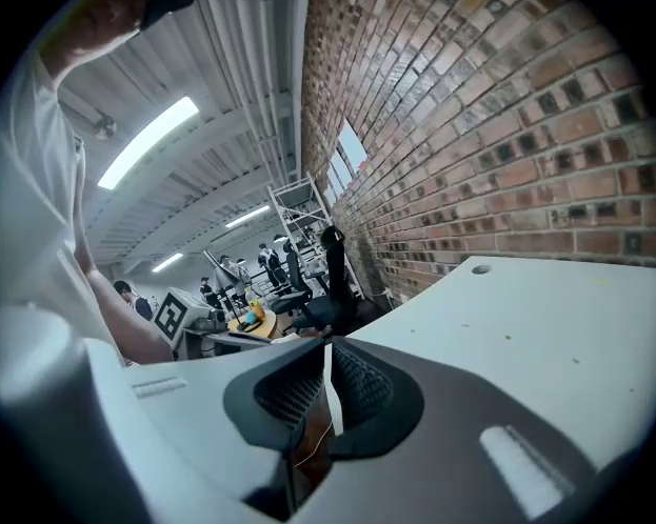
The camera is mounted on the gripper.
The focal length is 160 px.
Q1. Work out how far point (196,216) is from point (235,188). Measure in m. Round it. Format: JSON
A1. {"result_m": 1.1}

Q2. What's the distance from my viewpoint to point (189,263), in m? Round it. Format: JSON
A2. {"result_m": 3.7}

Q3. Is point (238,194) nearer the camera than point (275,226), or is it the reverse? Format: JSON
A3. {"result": "point (238,194)"}

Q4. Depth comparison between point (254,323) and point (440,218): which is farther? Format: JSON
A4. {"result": "point (254,323)"}

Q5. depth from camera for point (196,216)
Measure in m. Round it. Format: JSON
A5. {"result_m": 2.9}

